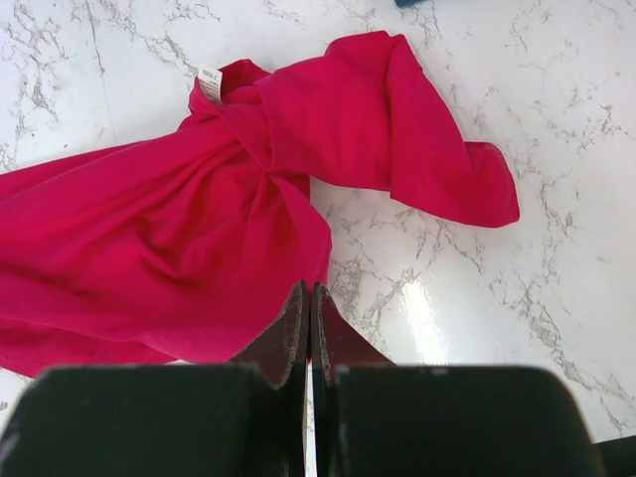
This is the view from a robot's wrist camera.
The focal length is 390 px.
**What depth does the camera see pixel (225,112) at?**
284 millimeters

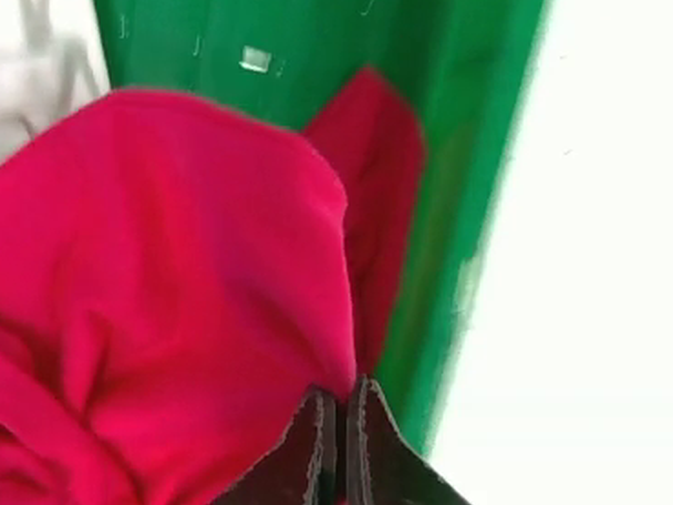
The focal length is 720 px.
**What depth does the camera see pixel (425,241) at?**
240 millimeters

